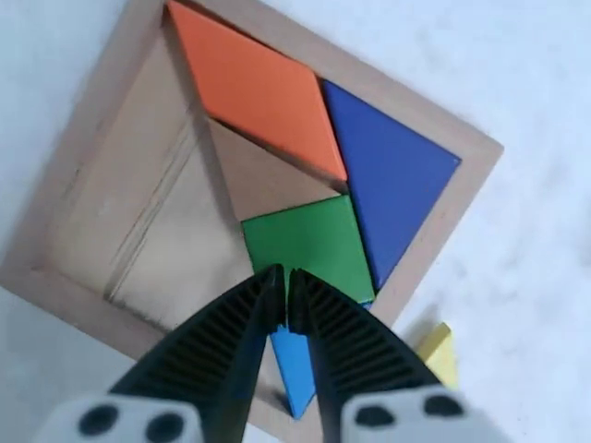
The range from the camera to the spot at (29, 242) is 14 centimetres.
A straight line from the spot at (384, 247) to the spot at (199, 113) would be 7 centimetres long.
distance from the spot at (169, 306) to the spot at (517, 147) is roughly 13 centimetres
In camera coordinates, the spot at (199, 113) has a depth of 13 centimetres.
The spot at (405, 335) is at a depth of 14 centimetres.
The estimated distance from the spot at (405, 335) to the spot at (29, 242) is 13 centimetres.
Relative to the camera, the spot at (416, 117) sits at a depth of 13 centimetres.
